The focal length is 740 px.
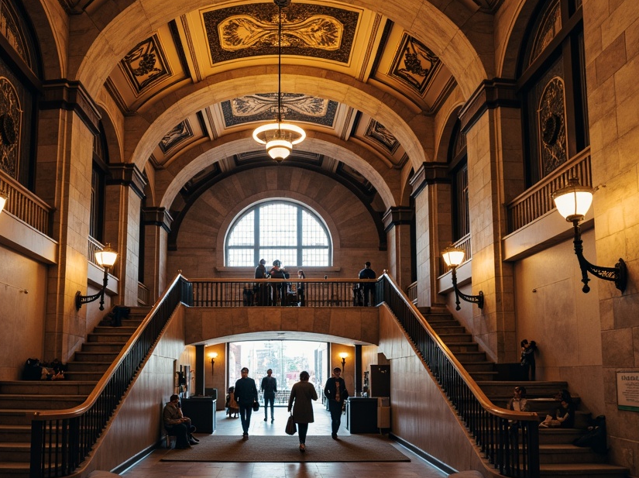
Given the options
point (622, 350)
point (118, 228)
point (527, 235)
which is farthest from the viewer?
point (118, 228)

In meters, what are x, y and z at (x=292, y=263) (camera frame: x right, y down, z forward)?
(-1.00, 0.87, 27.20)

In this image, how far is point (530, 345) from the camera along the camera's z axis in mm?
12287

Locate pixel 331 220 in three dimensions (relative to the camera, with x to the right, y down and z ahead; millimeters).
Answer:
(410, -681, 27110)

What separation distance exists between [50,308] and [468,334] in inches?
326

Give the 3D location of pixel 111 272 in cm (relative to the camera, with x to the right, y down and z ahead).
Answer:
(-506, 81, 1779)

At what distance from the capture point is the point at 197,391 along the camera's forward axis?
25.1 m

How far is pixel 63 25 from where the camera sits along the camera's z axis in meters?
13.0

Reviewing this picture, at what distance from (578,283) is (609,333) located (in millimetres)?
2273

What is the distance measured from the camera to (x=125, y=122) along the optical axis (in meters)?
18.7

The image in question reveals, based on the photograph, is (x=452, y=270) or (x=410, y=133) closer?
(x=452, y=270)

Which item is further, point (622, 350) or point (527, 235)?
point (527, 235)

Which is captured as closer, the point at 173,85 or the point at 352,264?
the point at 173,85

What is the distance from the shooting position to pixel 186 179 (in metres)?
23.9

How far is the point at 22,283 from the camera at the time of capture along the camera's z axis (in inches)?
452

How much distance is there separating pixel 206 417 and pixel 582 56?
11100 millimetres

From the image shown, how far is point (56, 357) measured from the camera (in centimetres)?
1241

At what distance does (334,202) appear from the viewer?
27.2 m

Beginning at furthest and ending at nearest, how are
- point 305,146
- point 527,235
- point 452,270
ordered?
point 305,146 → point 452,270 → point 527,235

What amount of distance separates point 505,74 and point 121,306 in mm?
9698

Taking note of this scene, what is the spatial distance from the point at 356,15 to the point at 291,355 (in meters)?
18.4

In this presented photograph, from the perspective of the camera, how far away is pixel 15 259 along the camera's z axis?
11.1 metres

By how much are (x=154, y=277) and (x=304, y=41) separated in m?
9.02
